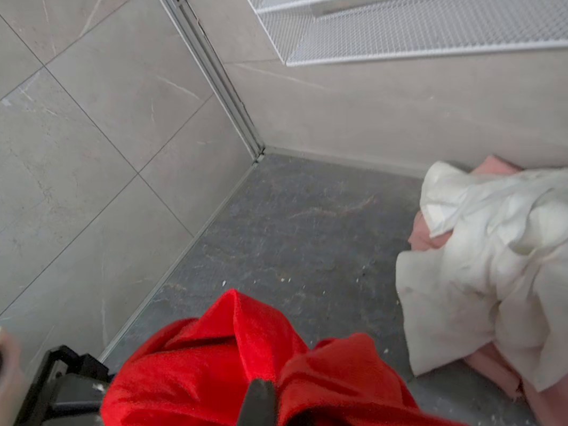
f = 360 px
Of the spot at (566,179) and the spot at (363,149), the more remote from the camera is the spot at (363,149).
Of the spot at (548,324) and the spot at (180,96), the more remote from the camera is the spot at (180,96).
Of the spot at (440,345) and the spot at (40,388), the more remote from the camera is the spot at (440,345).
Looking through the camera, the spot at (159,309) is about 736 millimetres away.
